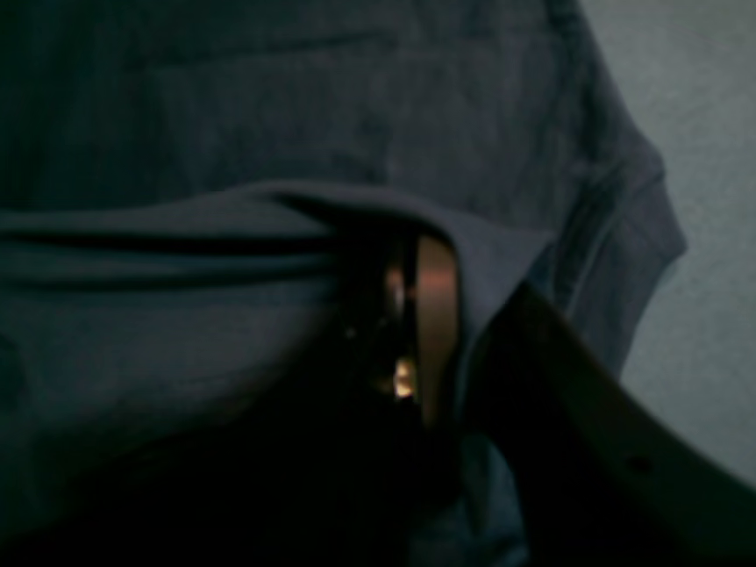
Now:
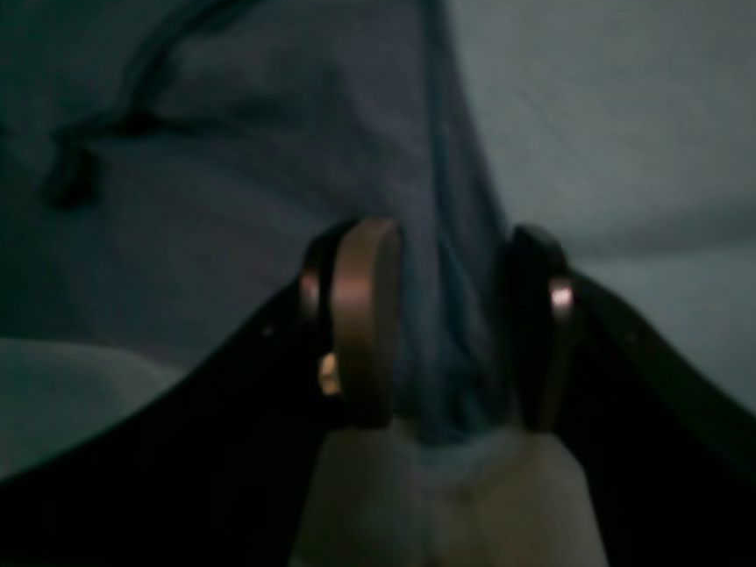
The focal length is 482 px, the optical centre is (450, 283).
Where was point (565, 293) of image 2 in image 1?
moved
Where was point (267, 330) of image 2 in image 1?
on the gripper
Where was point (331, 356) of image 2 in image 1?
moved
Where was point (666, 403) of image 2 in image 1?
on the gripper
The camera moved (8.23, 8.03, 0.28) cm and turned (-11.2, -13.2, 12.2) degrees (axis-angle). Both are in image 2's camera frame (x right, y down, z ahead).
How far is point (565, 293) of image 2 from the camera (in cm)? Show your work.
In image 1: it moved, so can't triangulate
Depth ≈ 8.5 cm
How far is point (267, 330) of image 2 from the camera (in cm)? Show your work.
In image 1: it moves with the camera, so can't triangulate
Depth ≈ 7.8 cm
